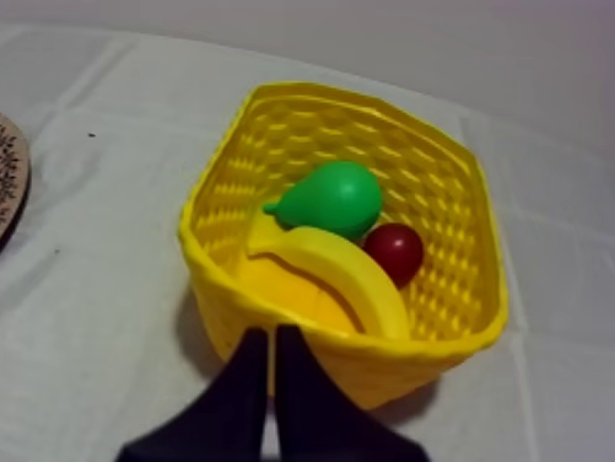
Is point (249, 221) nearer to the camera than point (136, 329), or the other way round?
Answer: point (136, 329)
From point (392, 107), how far is point (136, 329)? No need to be exact.
Answer: 0.25 metres
Given point (535, 175) and point (392, 107), return the one closer to the camera.
Answer: point (392, 107)
